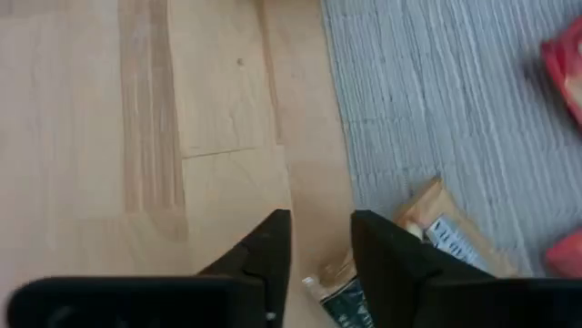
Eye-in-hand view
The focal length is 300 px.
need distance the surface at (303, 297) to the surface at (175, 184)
It comes to 3.0 inches.
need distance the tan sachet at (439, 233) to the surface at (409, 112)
It comes to 2.3 inches.
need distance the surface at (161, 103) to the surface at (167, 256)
It comes to 2.8 inches.
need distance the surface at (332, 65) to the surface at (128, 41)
It comes to 3.9 inches.
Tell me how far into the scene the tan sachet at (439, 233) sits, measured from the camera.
It's about 5.2 inches away.
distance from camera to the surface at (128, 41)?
Around 5.6 inches.
